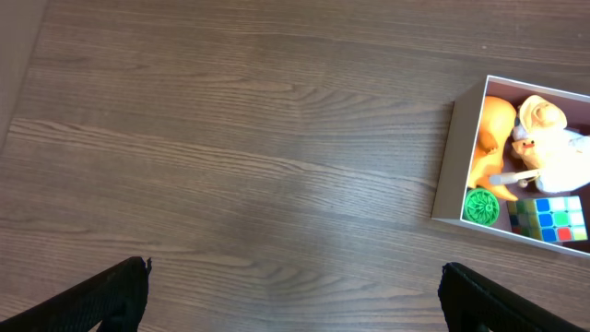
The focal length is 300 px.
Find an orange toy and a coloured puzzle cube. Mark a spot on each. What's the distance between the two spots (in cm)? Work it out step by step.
Orange toy: pixel (499, 113), depth ≈ 40.0 cm
Coloured puzzle cube: pixel (546, 218), depth ≈ 38.1 cm
Gap in the image plane ≈ 14.5 cm
Depth gap = 40.0 − 38.1 = 1.9 cm
Straight-line distance = √(gap in the image plane² + depth gap²) = √(14.5² + 1.9²) = 14.6 cm
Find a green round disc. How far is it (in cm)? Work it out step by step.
Position in the image: (482, 206)
Edge pixels: (476, 222), (487, 190)
Size in pixels = √((487 − 476)² + (222 − 190)²) = 34 px
Actual size ≈ 4.5 cm
Distance = focal length × actual size / size in pixels = 300 × 4.5 / 34 = 39.7 cm
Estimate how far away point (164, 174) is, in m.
0.480
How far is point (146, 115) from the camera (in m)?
0.497
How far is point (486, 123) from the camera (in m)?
0.402
